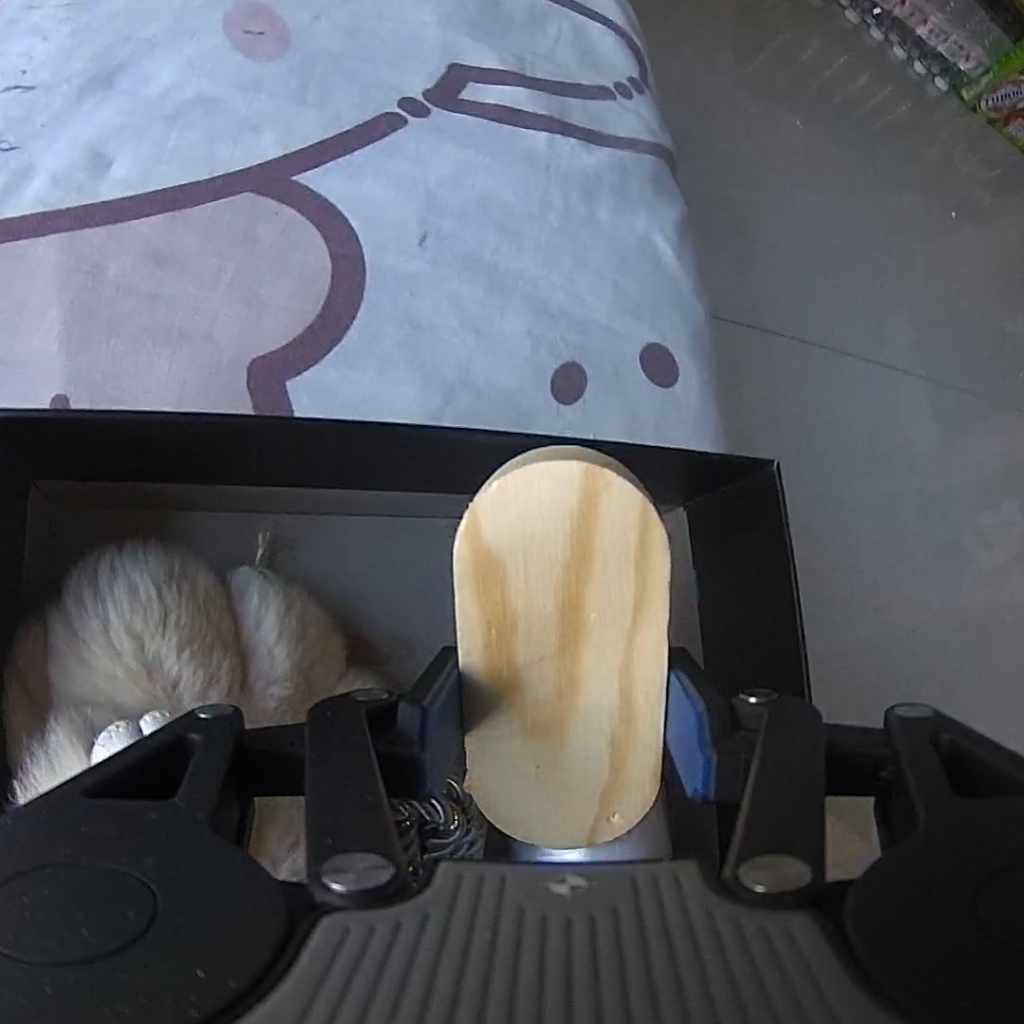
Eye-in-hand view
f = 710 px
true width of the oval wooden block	4.0cm.
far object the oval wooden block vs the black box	The black box.
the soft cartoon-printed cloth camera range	20.0cm.
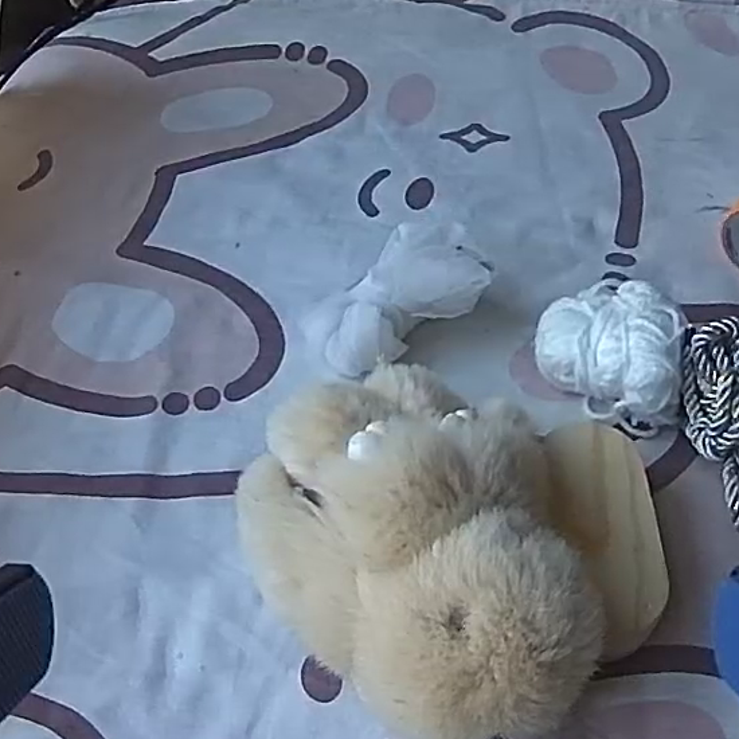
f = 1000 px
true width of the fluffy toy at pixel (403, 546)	9.5cm.
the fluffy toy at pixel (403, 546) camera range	30.7cm.
